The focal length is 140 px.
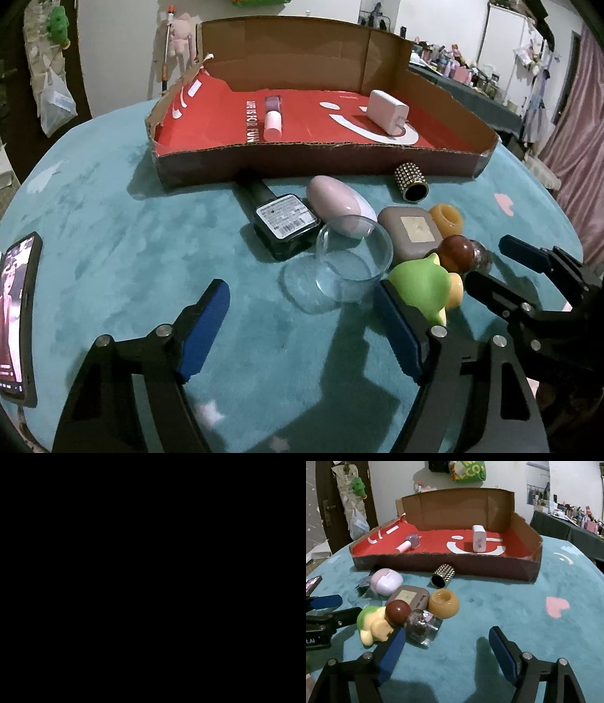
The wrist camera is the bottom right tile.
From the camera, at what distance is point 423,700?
0.250ft

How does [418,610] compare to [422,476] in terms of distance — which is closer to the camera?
[418,610]

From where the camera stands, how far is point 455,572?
21.5 cm

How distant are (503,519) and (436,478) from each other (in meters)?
1.201

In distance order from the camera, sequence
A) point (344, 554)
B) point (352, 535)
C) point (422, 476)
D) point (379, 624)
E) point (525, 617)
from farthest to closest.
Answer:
1. point (422, 476)
2. point (352, 535)
3. point (344, 554)
4. point (525, 617)
5. point (379, 624)

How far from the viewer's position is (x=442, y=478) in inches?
43.70

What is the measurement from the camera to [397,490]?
3.938 feet

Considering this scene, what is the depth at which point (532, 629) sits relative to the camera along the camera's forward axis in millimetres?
128

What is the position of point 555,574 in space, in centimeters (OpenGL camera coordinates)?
(19.6, 1.9, -21.4)

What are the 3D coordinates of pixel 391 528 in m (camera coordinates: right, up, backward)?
(-0.191, 0.167, -0.365)

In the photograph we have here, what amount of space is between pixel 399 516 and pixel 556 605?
1.569ft

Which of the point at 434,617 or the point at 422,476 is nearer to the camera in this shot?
the point at 434,617

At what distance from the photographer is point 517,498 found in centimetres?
114.0

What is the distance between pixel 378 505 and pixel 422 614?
178.5 centimetres

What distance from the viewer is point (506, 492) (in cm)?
31.5

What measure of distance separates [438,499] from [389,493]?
1346 mm

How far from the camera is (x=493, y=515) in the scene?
1.210 ft

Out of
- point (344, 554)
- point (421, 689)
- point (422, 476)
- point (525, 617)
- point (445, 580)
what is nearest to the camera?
point (421, 689)

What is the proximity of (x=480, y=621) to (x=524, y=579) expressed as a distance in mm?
108

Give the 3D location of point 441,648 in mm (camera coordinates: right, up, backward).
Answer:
(-12, -63, -119)

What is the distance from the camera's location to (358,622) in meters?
0.111

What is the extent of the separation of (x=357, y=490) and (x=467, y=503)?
1.311 meters

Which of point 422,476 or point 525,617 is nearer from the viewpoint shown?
point 525,617
